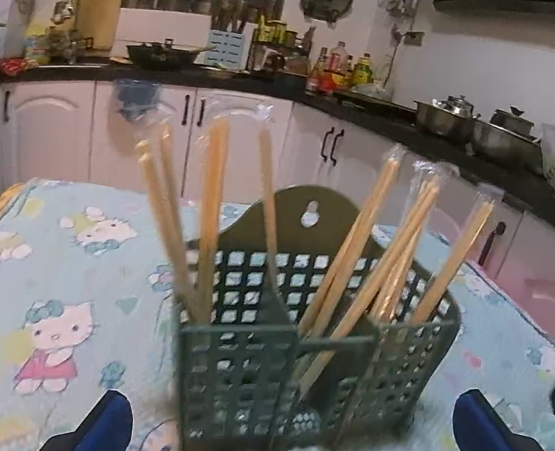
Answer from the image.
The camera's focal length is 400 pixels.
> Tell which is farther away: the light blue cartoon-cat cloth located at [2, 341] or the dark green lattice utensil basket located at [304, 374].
the light blue cartoon-cat cloth
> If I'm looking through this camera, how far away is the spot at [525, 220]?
about 59.2 cm
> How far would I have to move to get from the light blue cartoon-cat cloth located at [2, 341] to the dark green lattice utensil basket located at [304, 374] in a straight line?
about 25.4 cm
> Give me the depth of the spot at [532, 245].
about 57.4 cm
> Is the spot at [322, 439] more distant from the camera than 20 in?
no
